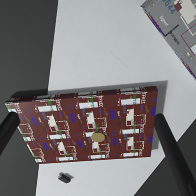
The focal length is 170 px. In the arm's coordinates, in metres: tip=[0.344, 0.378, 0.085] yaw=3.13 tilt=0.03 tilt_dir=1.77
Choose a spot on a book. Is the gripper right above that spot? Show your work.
Book: at (84, 116)
Spot straight below the gripper: (92, 65)
Error right in the image ≈ -0.012 m
Error up in the image ≈ -0.074 m
Image right, in the arm's axes = (cos(yaw), sin(yaw)) = (cos(3.13), sin(3.13)) = (-1.000, 0.012)
Image up, in the arm's axes = (-sin(yaw), cos(yaw)) = (-0.012, -1.000)
Move = error right × image right + error up × image up = -0.012 × (-1.000, 0.012) + (-0.074) × (-0.012, -1.000) = (0.013, 0.074) m
Target = tip + move = (0.344, 0.378) + (0.013, 0.074) = (0.357, 0.452) m
Length of the move = √(0.013² + 0.074²) = 0.075 m
Lined up (within 0.02 m)? 0.075 ≥ 0.02, so no
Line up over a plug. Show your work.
Plug: at (64, 178)
Spot straight below the gripper: (92, 65)
Error right in the image ≈ -0.061 m
Error up in the image ≈ -0.246 m
Image right, in the arm's axes = (cos(yaw), sin(yaw)) = (cos(3.13), sin(3.13)) = (-1.000, 0.012)
Image up, in the arm's axes = (-sin(yaw), cos(yaw)) = (-0.012, -1.000)
Move = error right × image right + error up × image up = -0.061 × (-1.000, 0.012) + (-0.246) × (-0.012, -1.000) = (0.064, 0.245) m
Target = tip + move = (0.344, 0.378) + (0.064, 0.245) = (0.408, 0.623) m
Length of the move = √(0.064² + 0.245²) = 0.253 m
Already lined up (within 0.02 m)? 0.253 ≥ 0.02, so no
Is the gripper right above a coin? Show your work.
Coin: at (97, 136)
Spot straight below the gripper: (92, 65)
Error right in the image ≈ 0.006 m
Error up in the image ≈ -0.115 m
Image right, in the arm's axes = (cos(yaw), sin(yaw)) = (cos(3.13), sin(3.13)) = (-1.000, 0.012)
Image up, in the arm's axes = (-sin(yaw), cos(yaw)) = (-0.012, -1.000)
Move = error right × image right + error up × image up = 0.006 × (-1.000, 0.012) + (-0.115) × (-0.012, -1.000) = (-0.005, 0.115) m
Target = tip + move = (0.344, 0.378) + (-0.005, 0.115) = (0.339, 0.493) m
Length of the move = √((-0.005)² + 0.115²) = 0.115 m
Lined up (within 0.02 m)? 0.115 ≥ 0.02, so no
